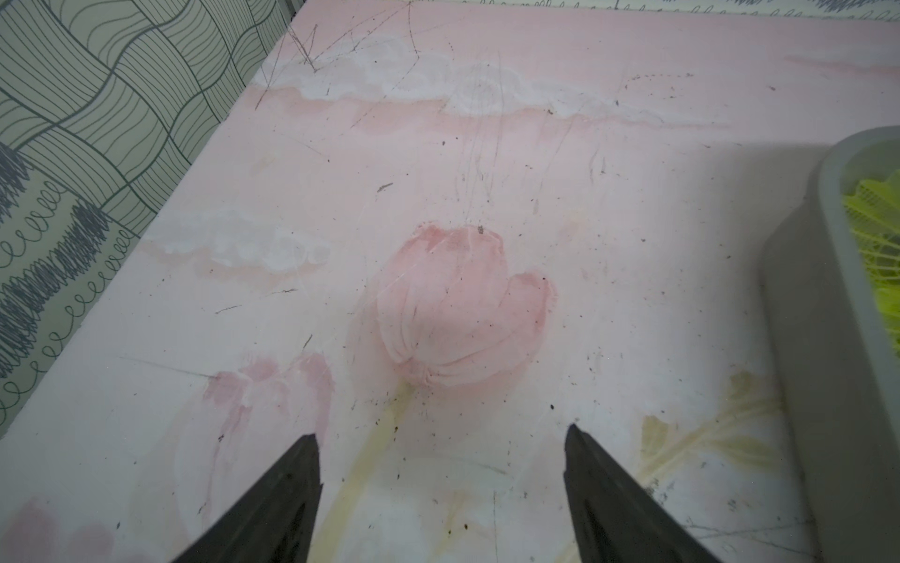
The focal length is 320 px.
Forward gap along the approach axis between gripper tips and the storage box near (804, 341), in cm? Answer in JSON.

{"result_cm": 5.5}

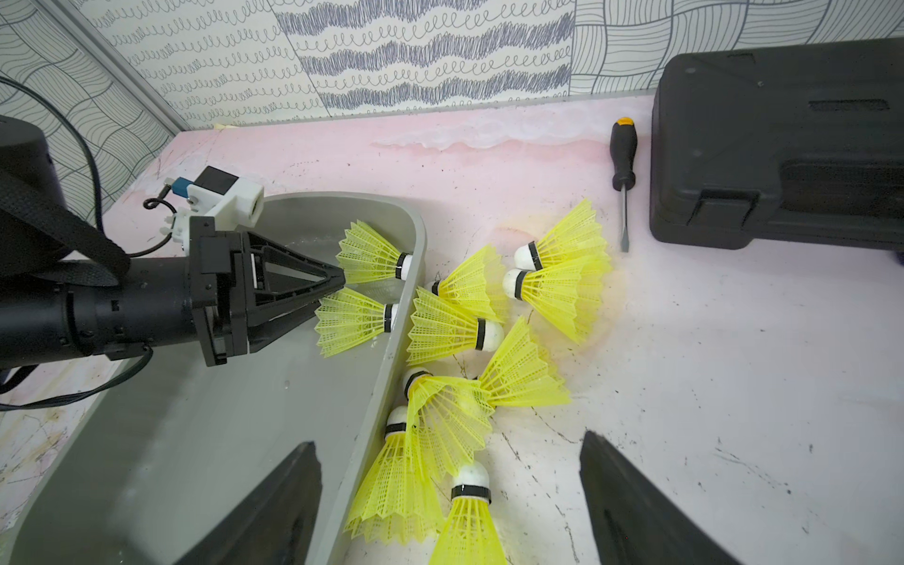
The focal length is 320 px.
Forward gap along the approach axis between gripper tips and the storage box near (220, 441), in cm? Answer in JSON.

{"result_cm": 13.2}

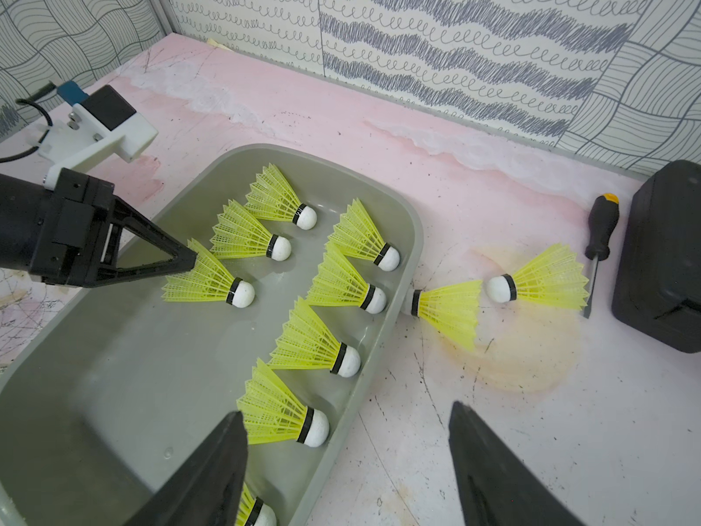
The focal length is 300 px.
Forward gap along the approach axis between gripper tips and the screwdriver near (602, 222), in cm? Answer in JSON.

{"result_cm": 25.7}

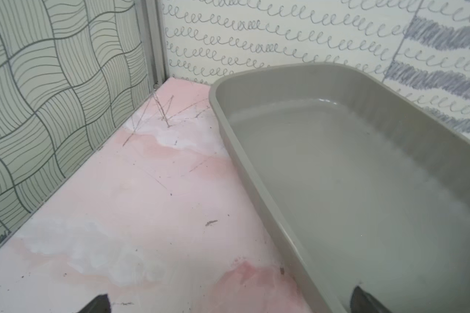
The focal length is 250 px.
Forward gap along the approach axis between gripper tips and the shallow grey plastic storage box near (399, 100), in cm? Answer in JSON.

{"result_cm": 27.4}

